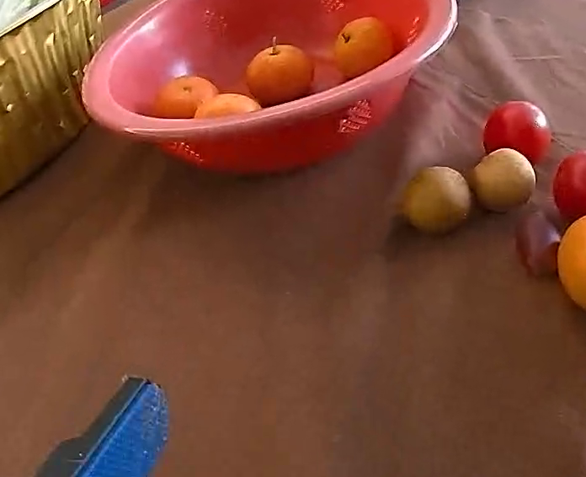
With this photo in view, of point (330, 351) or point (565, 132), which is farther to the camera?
point (565, 132)

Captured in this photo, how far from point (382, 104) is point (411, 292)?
90 millimetres

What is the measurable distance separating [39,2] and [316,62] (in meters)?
0.18

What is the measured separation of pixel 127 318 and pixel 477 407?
143mm

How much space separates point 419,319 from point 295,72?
6.16 inches

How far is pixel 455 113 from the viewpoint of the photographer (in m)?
0.26

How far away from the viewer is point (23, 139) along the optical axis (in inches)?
11.15

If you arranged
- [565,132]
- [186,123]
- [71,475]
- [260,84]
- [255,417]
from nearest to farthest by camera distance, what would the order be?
[71,475] < [255,417] < [186,123] < [565,132] < [260,84]

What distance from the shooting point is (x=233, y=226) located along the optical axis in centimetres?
23.3

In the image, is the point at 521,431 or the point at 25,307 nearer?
the point at 521,431

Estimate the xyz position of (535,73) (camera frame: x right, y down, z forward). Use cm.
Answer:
(13.8, -9.7, 26.8)

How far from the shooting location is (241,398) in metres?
0.18

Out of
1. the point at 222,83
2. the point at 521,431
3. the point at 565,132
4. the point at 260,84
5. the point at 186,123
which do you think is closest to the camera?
the point at 521,431

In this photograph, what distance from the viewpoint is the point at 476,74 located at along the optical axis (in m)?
0.28

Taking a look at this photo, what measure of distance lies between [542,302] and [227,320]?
12.0cm

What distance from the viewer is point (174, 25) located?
0.30 meters

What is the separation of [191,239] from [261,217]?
0.03 m

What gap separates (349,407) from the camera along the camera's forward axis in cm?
16.6

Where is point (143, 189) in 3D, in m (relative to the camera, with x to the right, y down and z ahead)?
(-0.080, -0.026, 0.267)

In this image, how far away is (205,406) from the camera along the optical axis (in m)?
0.18

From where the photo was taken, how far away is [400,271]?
0.649 feet

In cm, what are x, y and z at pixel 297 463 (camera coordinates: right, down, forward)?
(0.0, 7.2, 15.8)

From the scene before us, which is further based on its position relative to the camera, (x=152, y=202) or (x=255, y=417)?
(x=152, y=202)
